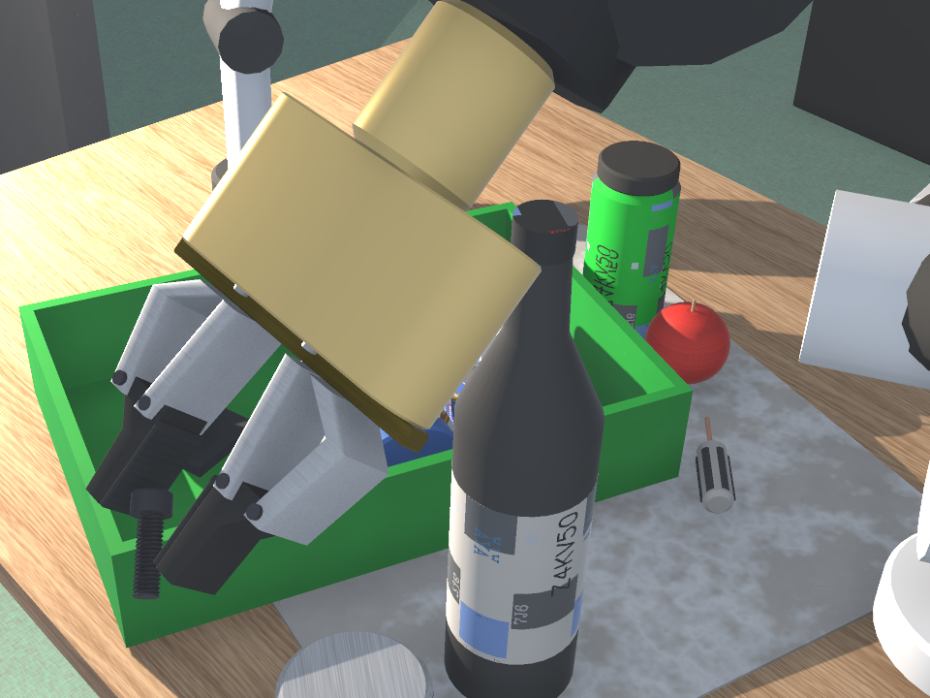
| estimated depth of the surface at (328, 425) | 37 cm. |
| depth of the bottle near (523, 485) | 67 cm. |
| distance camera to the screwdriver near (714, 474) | 91 cm. |
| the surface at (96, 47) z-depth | 207 cm. |
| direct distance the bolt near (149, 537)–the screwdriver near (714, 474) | 57 cm. |
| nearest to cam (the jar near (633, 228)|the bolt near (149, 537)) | The bolt. |
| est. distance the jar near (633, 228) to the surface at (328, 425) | 64 cm. |
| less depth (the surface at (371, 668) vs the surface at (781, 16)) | The surface at (781, 16). |
